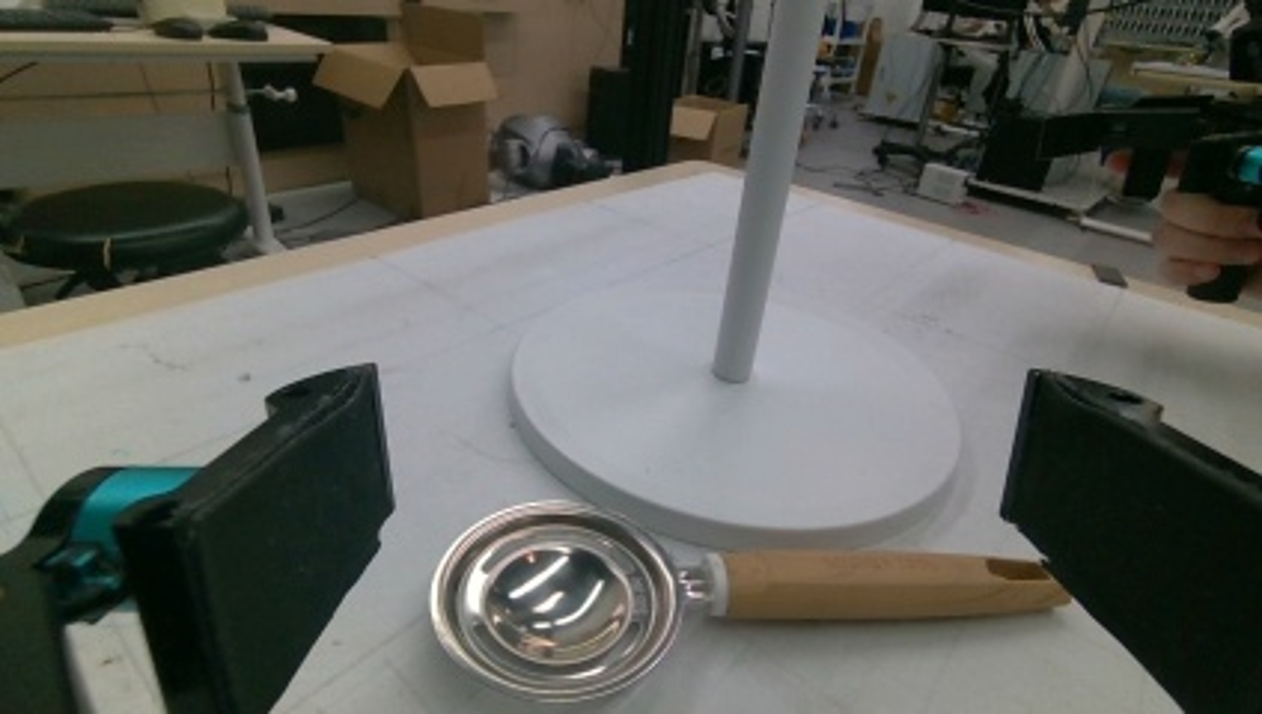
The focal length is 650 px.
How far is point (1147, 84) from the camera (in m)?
3.12
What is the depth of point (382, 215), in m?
2.27
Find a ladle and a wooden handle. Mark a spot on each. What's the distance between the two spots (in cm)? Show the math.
Ladle: pixel (558, 590), depth ≈ 19.5 cm
Wooden handle: pixel (787, 584), depth ≈ 19.4 cm
Gap in the image plane ≈ 6.9 cm
Depth gap = 19.5 - 19.4 = 0.1 cm
Straight-line distance = √(gap in the image plane² + depth gap²) = √(6.9² + 0.1²) = 6.9 cm
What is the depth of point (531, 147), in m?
2.48
